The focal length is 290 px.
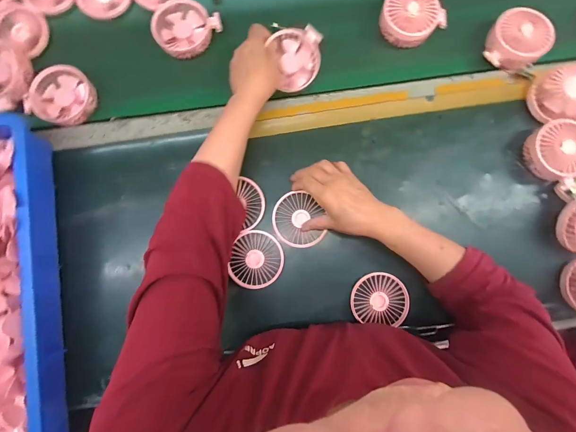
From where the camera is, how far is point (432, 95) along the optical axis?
47.8 centimetres

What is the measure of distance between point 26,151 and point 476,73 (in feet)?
2.25

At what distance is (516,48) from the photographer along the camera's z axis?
46.0 centimetres

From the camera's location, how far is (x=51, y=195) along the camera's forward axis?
1.520 ft

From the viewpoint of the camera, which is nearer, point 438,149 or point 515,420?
point 515,420

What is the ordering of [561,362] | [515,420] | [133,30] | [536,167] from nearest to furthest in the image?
[515,420] → [561,362] → [536,167] → [133,30]

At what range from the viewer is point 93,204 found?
47.0 cm

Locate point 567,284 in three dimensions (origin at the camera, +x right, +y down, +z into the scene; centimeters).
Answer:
(42.8, 10.6, 43.0)

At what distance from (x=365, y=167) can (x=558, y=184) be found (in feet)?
0.97

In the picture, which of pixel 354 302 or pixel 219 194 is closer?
pixel 219 194

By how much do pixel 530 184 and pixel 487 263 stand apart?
19.4 cm

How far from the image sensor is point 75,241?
47.3cm

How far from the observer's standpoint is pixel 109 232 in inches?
19.09

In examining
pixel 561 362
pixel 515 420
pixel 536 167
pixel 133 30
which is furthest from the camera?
pixel 133 30

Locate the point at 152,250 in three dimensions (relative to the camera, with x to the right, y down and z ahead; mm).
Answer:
(-150, 39, 336)

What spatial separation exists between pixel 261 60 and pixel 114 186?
0.30m

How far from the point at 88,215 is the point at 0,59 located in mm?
281

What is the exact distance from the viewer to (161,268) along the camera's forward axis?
318 millimetres

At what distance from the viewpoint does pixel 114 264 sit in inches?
19.34

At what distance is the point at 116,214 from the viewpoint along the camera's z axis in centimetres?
48.5

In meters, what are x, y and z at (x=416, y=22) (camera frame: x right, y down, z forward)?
(0.206, -0.307, 0.466)

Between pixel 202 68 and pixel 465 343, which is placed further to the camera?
pixel 202 68

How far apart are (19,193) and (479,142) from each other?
679mm
